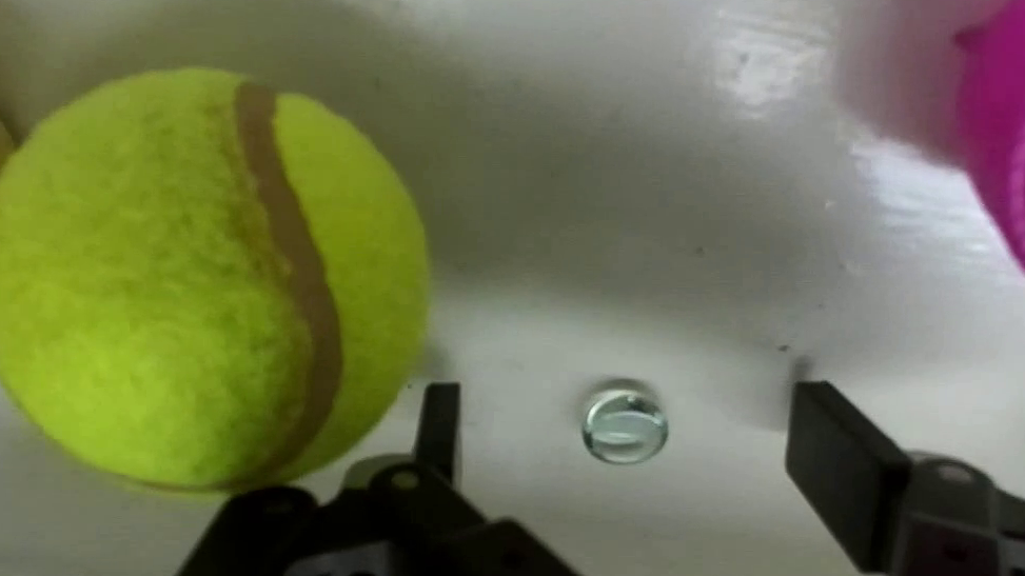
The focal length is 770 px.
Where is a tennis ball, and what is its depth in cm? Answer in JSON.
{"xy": [199, 282], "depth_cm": 9.2}
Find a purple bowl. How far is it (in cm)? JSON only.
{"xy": [1005, 112], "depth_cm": 10.5}
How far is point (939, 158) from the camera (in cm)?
13.8
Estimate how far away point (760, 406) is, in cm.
17.2
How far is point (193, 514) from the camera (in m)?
0.198
